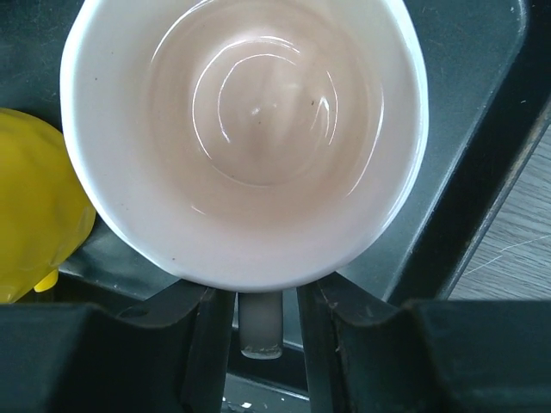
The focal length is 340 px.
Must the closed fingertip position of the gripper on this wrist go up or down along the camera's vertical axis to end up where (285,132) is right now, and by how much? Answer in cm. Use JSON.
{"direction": "up", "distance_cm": 4.9}

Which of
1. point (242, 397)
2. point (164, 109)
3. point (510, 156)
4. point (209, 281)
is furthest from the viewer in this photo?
point (242, 397)

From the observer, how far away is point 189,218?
0.110 metres

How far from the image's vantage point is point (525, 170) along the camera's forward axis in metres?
0.167

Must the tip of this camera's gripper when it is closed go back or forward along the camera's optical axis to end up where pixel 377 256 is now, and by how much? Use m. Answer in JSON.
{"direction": "forward", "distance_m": 0.034}

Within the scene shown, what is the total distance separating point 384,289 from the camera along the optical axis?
0.620 ft

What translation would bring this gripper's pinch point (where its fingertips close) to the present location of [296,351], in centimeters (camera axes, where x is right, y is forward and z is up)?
(1.8, 5.2, -6.7)

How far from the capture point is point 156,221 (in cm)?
10.2

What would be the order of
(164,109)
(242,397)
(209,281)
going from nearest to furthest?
(209,281)
(164,109)
(242,397)

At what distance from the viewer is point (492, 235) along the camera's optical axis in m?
0.177

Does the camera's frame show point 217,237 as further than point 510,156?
No

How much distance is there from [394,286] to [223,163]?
0.117m

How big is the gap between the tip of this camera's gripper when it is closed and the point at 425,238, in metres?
0.087

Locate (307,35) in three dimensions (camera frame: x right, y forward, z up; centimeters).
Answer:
(1.3, 12.1, 6.3)

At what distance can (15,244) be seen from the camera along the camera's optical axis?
4.74 inches

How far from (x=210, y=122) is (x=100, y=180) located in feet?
0.179

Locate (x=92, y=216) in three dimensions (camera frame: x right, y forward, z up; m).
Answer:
(-0.093, 0.174, -0.003)

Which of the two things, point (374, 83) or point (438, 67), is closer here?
point (374, 83)

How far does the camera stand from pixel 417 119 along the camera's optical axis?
3.66 inches

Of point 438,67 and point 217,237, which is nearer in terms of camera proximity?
point 217,237

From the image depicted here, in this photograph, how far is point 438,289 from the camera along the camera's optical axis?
0.162 m

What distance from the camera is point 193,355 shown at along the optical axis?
2.46 inches

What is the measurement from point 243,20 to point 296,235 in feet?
0.259

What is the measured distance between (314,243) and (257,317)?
32mm

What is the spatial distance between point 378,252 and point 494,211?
0.058 meters

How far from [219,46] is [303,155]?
0.052 meters

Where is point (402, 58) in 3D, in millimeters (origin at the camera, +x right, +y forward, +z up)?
(36, 91, 42)
